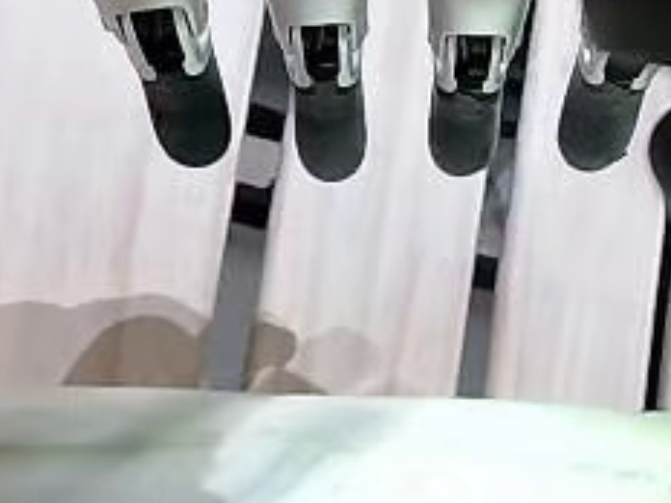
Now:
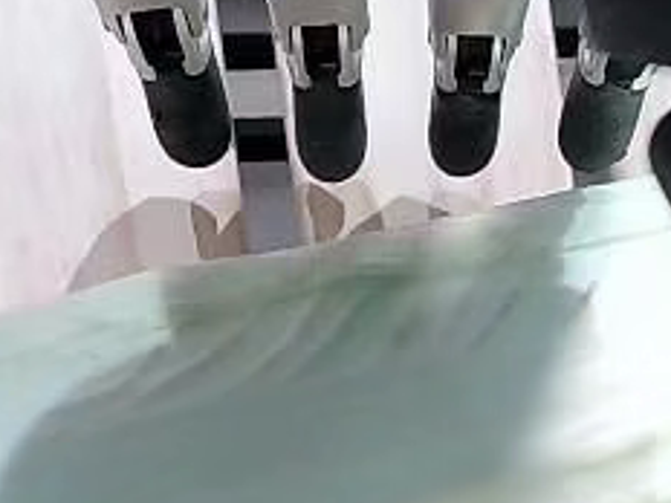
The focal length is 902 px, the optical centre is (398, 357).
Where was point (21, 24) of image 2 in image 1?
[96, 138]
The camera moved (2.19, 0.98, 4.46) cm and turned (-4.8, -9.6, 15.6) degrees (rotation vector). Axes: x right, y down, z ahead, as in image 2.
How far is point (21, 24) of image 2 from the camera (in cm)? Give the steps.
Same point in image 1: (96, 138)
Lens distortion: small
Without the rotation = (96, 138) rotated by (4.8, 9.6, -15.6) degrees = (195, 137)
Shift in x = 195 − 21 = 174 px
Pixels from centre = 195 − 398 = -203 px
Depth = (focal length × move right − pixels from centre × move ahead) ÷ shift = (902 × 2.19 − (-203) × 4.46) ÷ 174 = (1975.38 − (-905.38)) ÷ 174 = 2880.76 ÷ 174 = 16.6 cm
